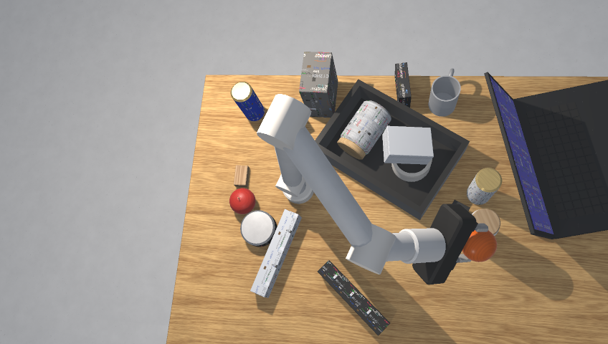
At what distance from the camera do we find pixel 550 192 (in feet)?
3.701

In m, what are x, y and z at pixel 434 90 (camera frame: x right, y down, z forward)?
(0.315, -0.197, 1.211)

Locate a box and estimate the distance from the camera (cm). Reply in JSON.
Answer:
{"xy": [319, 83], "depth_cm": 113.6}

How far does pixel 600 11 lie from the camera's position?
2.036 meters

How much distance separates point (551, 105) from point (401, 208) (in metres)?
0.428

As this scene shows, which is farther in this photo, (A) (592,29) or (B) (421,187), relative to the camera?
(A) (592,29)

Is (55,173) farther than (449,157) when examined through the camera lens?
Yes

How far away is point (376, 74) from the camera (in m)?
2.121

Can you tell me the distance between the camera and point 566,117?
3.825 ft

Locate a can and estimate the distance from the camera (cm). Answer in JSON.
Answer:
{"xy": [258, 228], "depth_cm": 119.2}

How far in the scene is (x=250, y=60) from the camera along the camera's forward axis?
2.237 m

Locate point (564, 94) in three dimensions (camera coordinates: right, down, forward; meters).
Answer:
(0.616, -0.184, 1.183)

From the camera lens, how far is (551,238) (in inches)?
42.41

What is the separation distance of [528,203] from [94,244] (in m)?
1.772

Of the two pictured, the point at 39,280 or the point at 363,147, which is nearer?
the point at 363,147

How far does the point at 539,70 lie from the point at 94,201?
194.0 cm

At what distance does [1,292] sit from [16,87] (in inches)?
38.09

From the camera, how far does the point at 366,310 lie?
1091mm

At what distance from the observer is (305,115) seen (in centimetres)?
70.4
